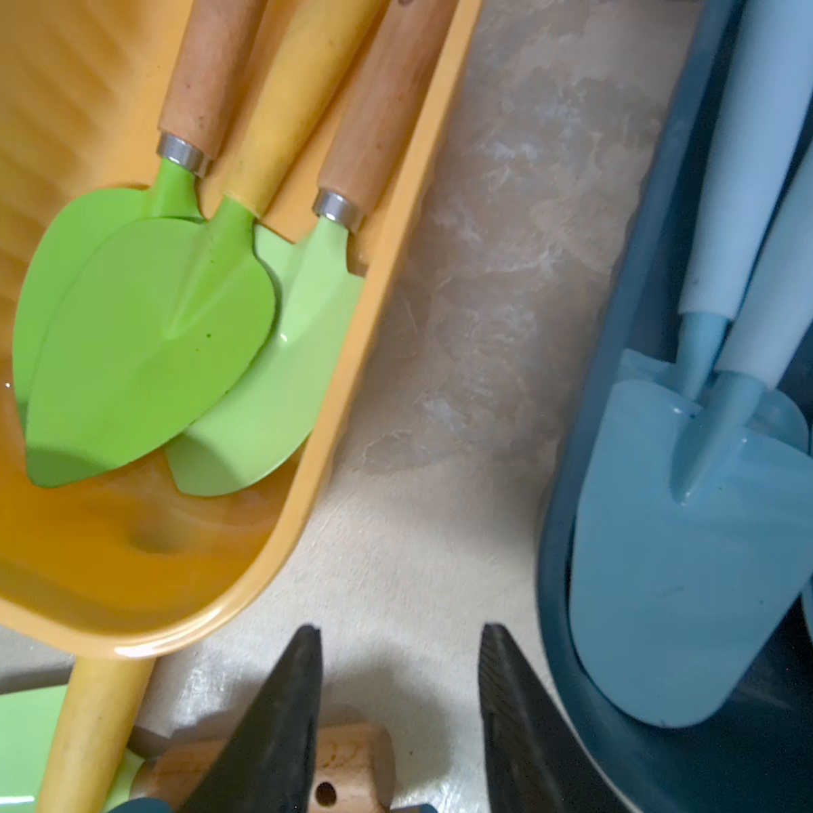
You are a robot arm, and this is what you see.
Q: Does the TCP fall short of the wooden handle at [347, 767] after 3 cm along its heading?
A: no
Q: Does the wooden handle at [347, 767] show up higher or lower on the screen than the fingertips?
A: lower
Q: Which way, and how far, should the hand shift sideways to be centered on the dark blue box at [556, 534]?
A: 3 cm right
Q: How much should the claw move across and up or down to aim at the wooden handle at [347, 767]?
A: 2 cm left; 6 cm down
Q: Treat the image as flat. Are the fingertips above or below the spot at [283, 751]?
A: above
